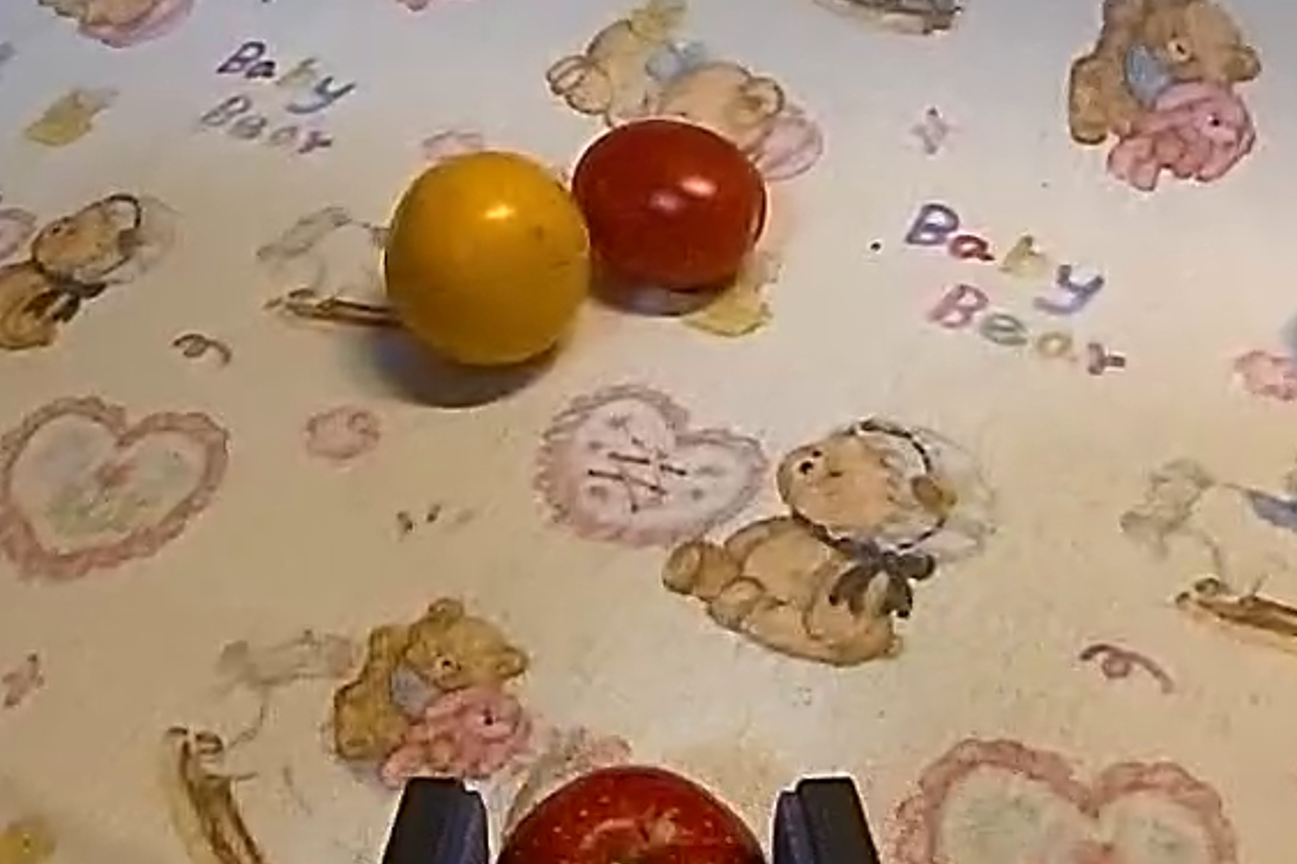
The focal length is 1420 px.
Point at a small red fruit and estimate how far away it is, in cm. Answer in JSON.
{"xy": [673, 206], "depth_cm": 19.0}
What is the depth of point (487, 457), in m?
0.182
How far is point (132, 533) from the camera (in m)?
0.176
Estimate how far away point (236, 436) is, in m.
0.187
